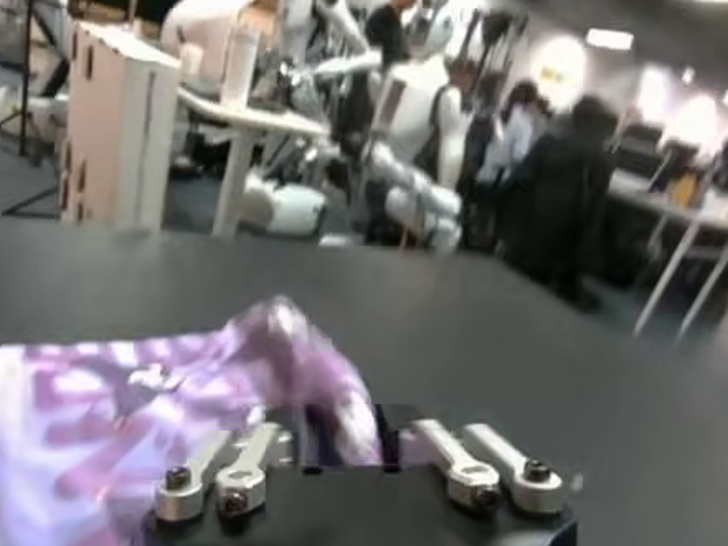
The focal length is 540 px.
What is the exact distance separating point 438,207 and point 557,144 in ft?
3.57

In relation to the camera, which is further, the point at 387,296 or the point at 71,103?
the point at 71,103

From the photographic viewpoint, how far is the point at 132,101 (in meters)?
1.08

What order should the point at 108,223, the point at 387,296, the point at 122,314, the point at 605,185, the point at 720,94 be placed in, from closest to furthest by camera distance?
1. the point at 122,314
2. the point at 387,296
3. the point at 108,223
4. the point at 605,185
5. the point at 720,94

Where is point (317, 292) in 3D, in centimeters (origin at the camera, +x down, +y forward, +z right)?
(1.9, 50.8, -4.4)

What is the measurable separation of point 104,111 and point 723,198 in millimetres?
3130

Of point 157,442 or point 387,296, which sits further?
point 387,296

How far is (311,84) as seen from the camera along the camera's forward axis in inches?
102.08

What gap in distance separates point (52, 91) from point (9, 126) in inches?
14.61

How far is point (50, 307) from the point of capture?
1.155 ft

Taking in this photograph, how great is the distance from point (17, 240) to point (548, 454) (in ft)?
1.44

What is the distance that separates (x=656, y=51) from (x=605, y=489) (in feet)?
17.52

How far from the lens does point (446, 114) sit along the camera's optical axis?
6.153ft

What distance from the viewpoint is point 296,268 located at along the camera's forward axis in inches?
21.44

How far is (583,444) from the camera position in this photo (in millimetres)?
414

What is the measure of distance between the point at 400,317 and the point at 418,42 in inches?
65.21

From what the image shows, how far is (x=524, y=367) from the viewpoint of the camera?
1.653 feet

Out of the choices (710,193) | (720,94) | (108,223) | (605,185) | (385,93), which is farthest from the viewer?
(720,94)

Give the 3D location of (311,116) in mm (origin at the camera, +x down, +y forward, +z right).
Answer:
(-807, 2804, -279)

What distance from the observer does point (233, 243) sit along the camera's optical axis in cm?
55.0

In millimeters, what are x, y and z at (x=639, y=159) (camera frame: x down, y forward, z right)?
(-713, 3566, 1723)

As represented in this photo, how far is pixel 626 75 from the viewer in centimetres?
490.3

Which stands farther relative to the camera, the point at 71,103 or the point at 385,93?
the point at 385,93
